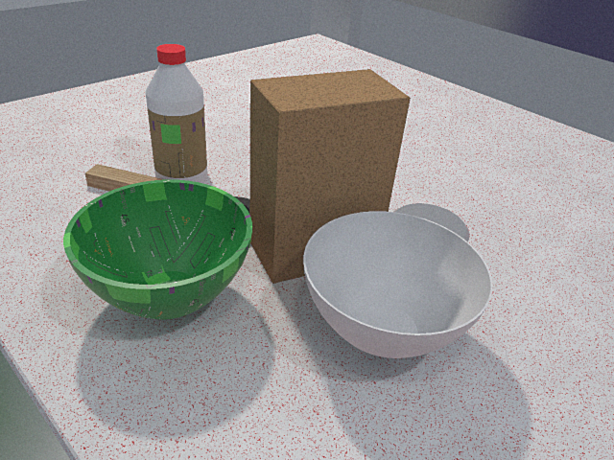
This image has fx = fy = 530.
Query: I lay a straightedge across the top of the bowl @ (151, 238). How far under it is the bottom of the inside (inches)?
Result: 2.9 inches
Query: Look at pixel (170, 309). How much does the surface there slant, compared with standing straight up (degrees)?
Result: 27°
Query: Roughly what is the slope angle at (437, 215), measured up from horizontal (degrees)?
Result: 0°
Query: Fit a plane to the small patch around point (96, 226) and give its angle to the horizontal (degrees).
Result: 72°
